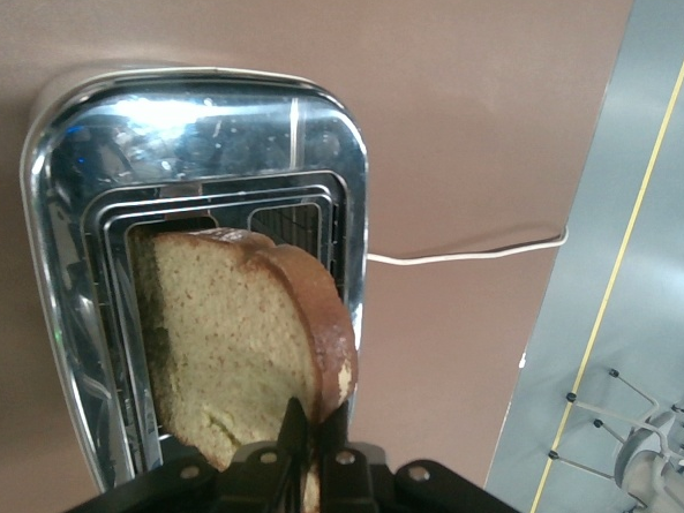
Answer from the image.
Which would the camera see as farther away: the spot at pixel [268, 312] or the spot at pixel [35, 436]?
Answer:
The spot at pixel [35, 436]
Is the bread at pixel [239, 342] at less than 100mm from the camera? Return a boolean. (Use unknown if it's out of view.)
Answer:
False
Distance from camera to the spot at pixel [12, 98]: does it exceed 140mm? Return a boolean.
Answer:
True
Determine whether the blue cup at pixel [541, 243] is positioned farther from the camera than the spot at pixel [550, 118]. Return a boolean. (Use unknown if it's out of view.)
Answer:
unknown
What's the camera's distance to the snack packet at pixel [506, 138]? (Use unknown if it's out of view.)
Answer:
unknown
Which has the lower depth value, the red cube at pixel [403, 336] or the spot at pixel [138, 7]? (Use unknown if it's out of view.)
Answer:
unknown
